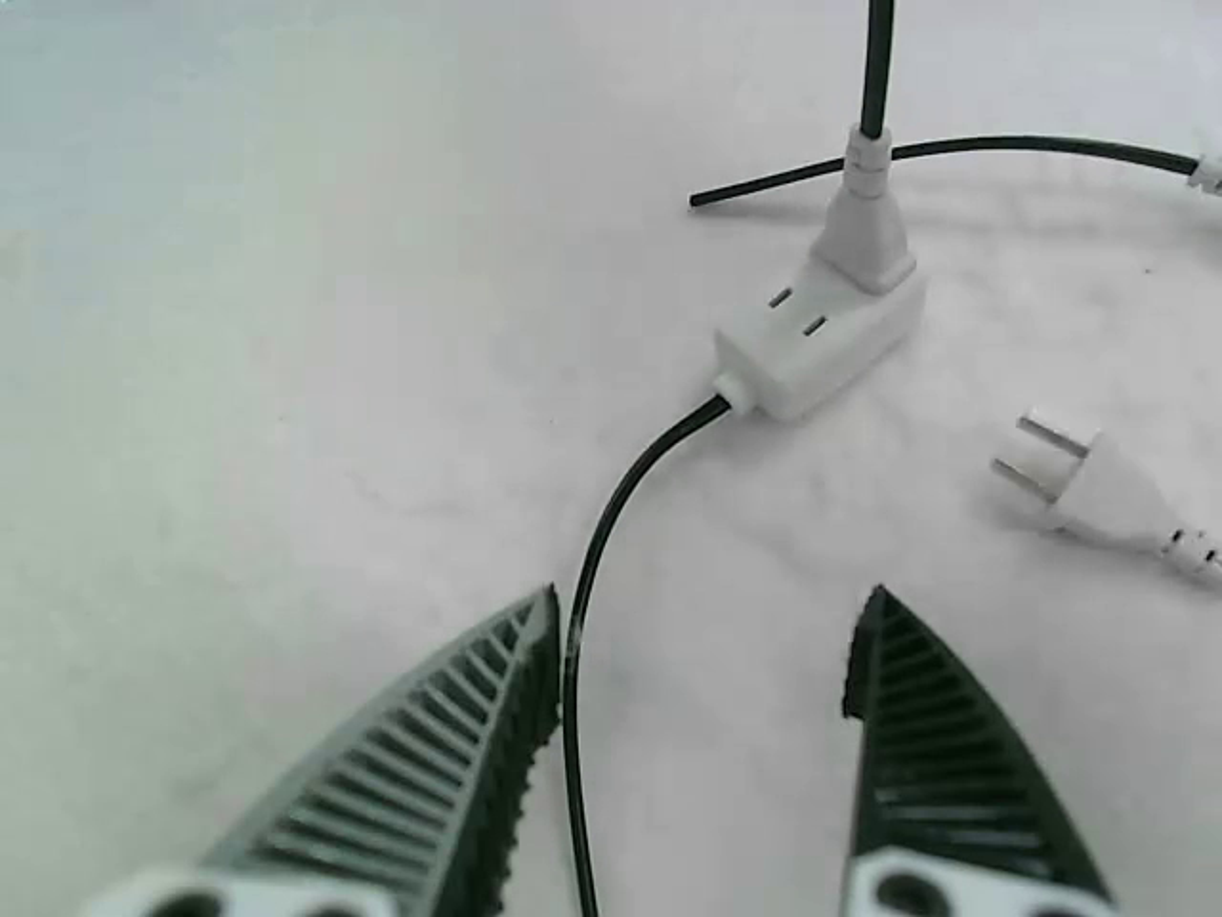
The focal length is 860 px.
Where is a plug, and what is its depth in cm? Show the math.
Position in the image: (1110, 505)
Edges: (1099, 544), (1131, 460)
Size in the image = √((1131 − 1099)² + (544 − 460)²) = 90 px
Physical size ≈ 2.0 cm
Depth = focal length × physical size ÷ size in the image = 860 × 2.0 ÷ 90 = 19.1 cm
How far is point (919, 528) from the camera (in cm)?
19.6
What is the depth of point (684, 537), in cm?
20.9
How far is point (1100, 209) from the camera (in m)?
0.215
